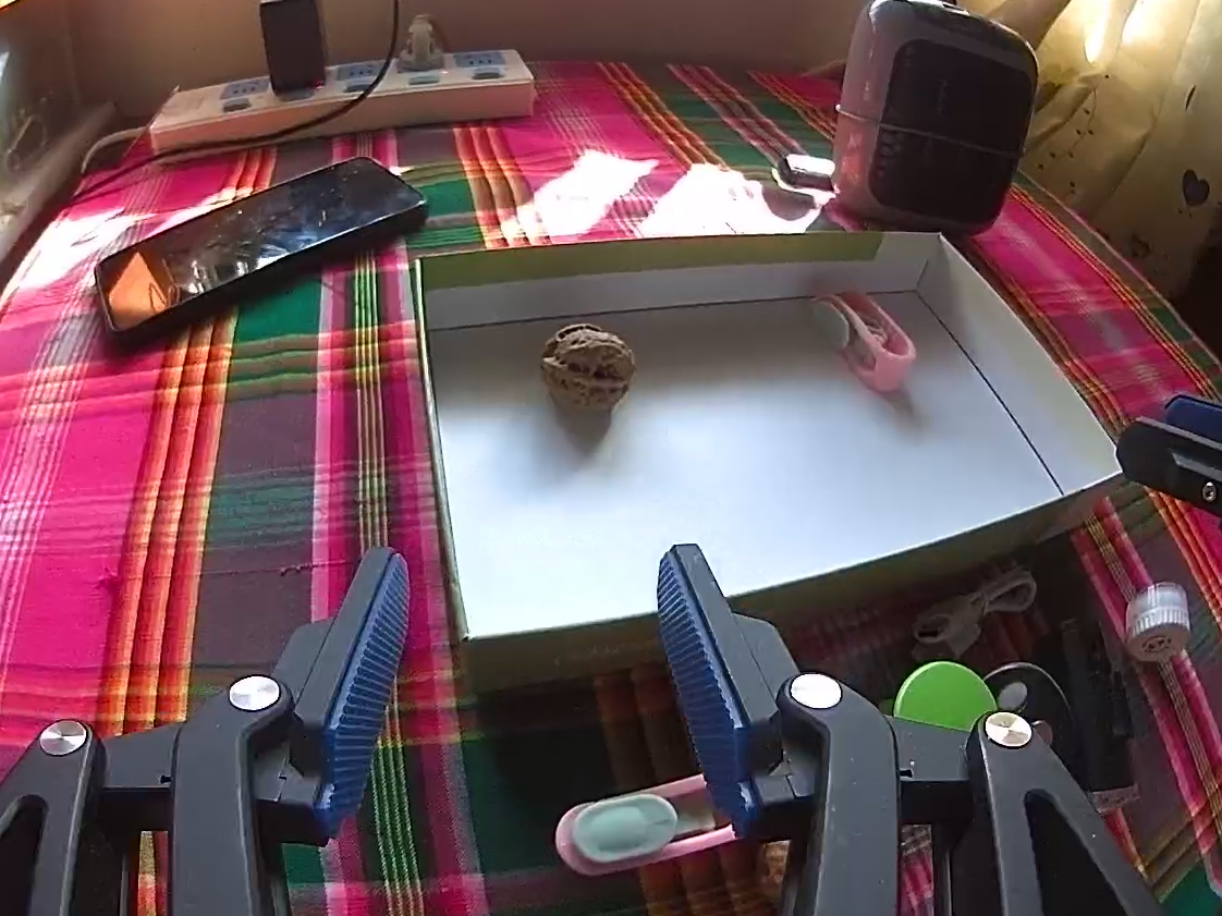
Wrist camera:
Question: I'm curious how wide the walnut seen at (587,366) is. Answer in cm.
Answer: 3.0cm

Question: What depth would a depth sensor at the camera report for the pink clip seen at (878,352) in cm?
Answer: 23.4cm

Question: What depth would a depth sensor at the camera report for the walnut seen at (587,366) in cm?
Answer: 21.5cm

